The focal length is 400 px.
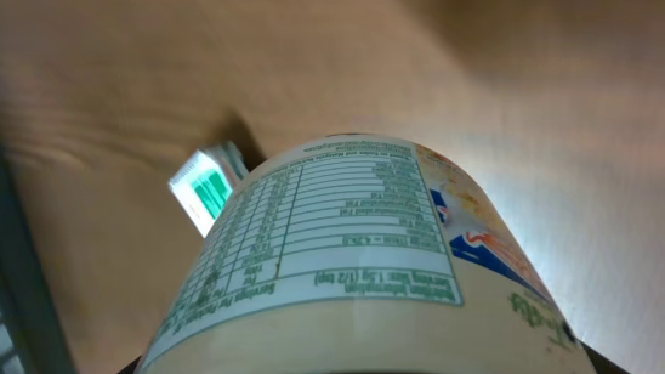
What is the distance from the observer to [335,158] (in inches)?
3.35

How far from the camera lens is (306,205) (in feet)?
0.238

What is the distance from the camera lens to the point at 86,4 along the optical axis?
0.858ft

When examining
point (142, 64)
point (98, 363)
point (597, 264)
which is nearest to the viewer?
point (597, 264)

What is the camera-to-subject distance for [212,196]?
23.4 centimetres

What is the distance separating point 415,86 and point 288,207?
0.134m

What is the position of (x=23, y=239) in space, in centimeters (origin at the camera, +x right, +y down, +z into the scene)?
(-29.1, 5.0, 37.9)

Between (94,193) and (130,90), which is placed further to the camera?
(94,193)

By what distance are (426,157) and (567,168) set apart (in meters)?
0.116

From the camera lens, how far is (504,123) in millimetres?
176

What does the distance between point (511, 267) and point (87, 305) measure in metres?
0.427

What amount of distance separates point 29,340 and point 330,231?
458mm

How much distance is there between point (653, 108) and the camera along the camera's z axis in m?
0.150

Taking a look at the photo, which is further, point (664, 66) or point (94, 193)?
point (94, 193)

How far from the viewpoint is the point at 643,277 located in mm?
169

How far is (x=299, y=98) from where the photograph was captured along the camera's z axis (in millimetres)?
216

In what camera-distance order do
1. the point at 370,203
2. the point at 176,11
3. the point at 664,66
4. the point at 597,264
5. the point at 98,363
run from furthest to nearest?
the point at 98,363, the point at 176,11, the point at 597,264, the point at 664,66, the point at 370,203

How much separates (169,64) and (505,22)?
0.633ft

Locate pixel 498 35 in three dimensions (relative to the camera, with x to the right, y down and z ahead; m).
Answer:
(0.071, -0.065, 0.166)

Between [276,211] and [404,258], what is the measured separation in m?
0.026

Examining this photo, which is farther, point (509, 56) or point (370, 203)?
point (509, 56)

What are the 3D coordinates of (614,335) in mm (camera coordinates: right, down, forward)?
(137, 72, 182)

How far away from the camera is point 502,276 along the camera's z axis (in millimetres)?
63
